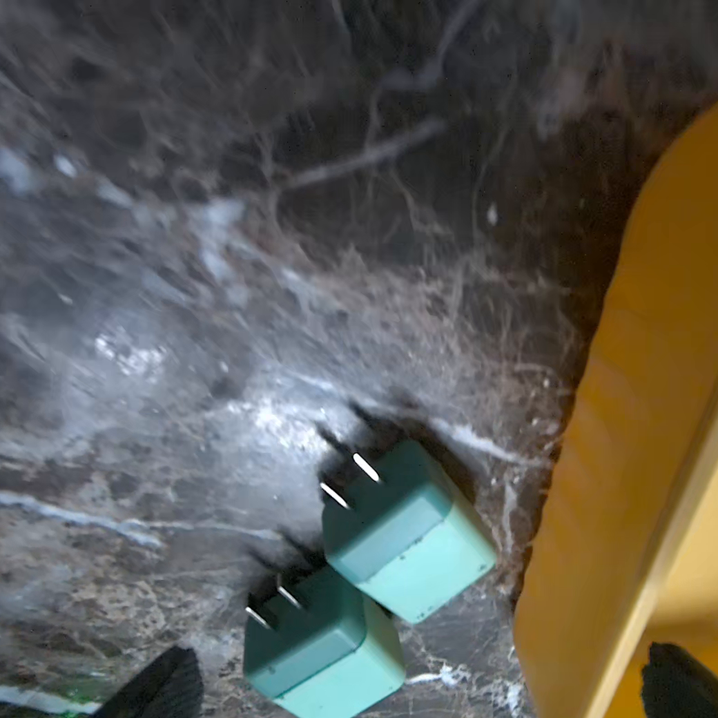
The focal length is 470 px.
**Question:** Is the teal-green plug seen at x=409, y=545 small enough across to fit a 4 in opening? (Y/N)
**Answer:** Y

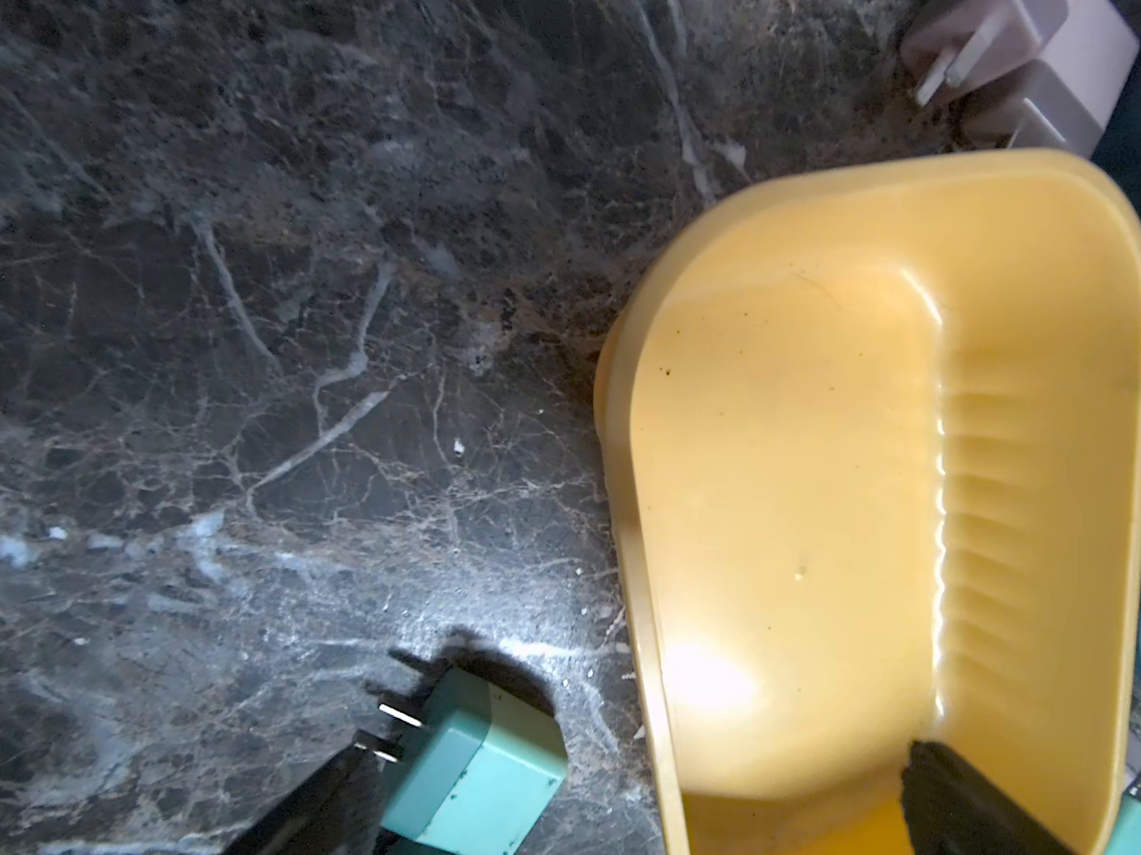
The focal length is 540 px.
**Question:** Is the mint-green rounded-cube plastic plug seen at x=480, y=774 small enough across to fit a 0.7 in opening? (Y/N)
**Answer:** N

